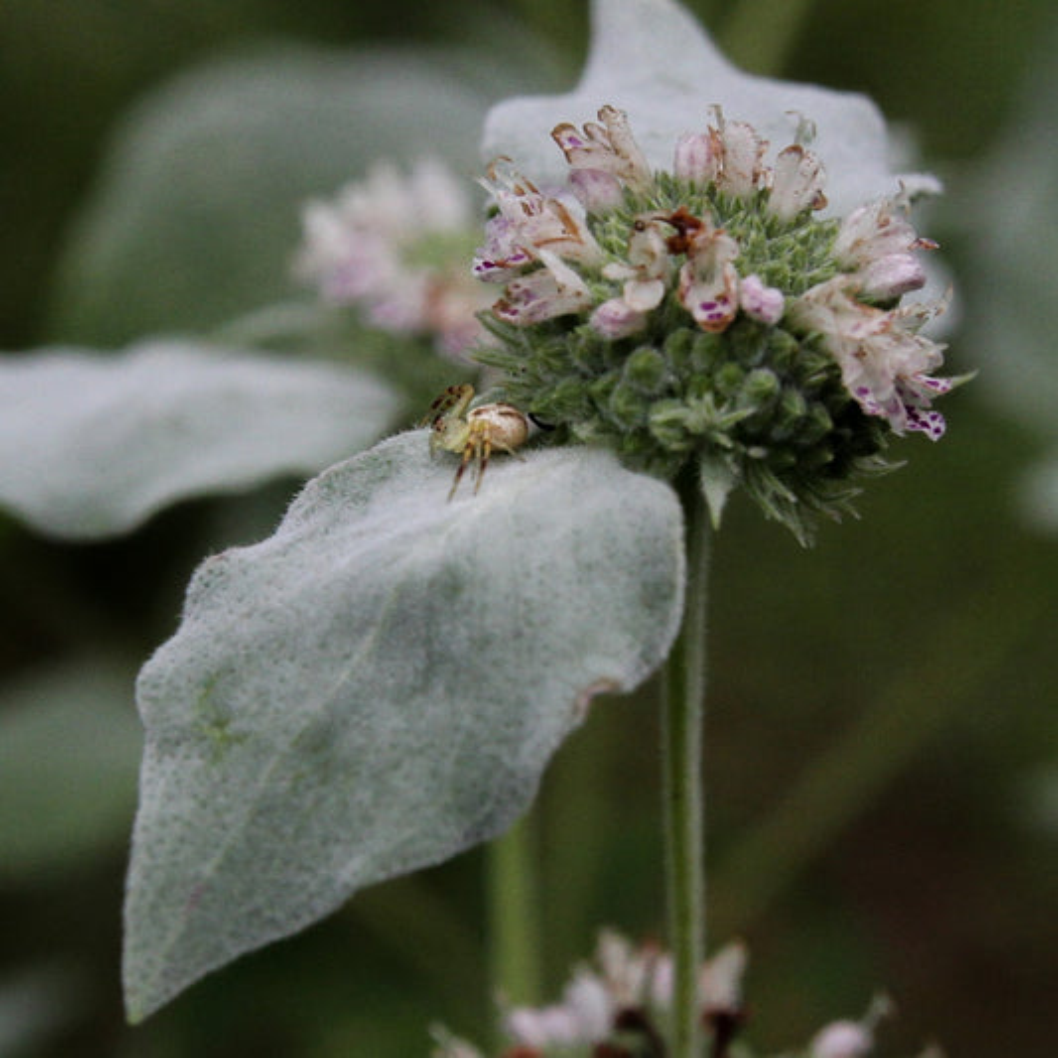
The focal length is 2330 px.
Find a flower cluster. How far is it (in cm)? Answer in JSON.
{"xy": [709, 310], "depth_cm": 9.5}
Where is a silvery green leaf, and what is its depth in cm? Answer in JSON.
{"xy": [380, 689], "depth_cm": 9.0}
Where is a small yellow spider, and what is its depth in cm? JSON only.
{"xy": [475, 429], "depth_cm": 9.7}
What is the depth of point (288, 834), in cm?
8.8
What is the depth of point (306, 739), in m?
0.089
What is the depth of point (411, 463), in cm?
9.9
